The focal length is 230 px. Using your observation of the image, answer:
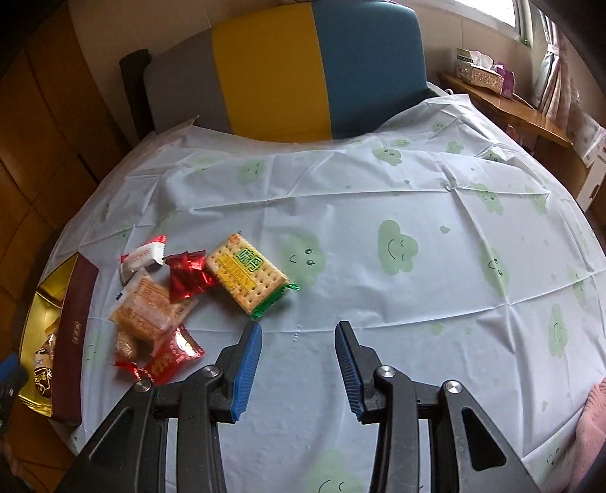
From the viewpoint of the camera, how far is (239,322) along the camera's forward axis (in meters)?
0.21

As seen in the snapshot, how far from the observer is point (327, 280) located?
22.0 cm

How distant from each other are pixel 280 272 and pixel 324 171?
17.7 cm

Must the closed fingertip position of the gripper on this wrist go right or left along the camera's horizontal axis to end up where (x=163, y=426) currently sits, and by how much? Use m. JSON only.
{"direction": "left", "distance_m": 0.048}

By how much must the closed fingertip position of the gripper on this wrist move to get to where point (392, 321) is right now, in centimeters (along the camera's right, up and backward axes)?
(8.1, -1.3, -5.7)

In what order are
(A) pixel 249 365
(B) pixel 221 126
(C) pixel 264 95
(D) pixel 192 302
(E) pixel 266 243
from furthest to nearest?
(B) pixel 221 126, (C) pixel 264 95, (E) pixel 266 243, (D) pixel 192 302, (A) pixel 249 365

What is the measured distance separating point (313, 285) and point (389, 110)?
30.42 inches

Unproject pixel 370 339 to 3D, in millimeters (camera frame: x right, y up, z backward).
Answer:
(61, -63, -182)

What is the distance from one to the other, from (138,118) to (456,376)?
1.37 metres

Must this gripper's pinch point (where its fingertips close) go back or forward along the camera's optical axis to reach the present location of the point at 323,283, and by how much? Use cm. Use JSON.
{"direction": "forward", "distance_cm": 9.0}

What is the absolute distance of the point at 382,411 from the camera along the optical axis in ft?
0.20

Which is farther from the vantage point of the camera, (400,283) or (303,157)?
(303,157)

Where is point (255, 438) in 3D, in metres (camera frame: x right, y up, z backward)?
(-0.034, -0.140, -0.147)

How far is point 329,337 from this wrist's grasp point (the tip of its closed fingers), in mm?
70

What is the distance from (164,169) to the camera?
1.374 ft

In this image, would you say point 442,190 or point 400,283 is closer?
point 400,283

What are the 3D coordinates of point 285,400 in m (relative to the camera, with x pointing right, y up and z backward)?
(-0.010, -0.109, -0.164)

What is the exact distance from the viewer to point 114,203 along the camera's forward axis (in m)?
0.40

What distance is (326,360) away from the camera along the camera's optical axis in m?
0.18

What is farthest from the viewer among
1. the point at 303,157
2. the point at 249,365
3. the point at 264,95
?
the point at 264,95

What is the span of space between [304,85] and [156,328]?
823mm

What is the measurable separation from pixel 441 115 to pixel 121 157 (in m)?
1.63

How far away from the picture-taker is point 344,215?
0.855 feet

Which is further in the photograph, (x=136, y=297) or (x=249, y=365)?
(x=136, y=297)

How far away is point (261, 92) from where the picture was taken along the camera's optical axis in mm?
657

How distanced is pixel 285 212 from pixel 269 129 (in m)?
0.66

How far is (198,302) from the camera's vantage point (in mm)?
228
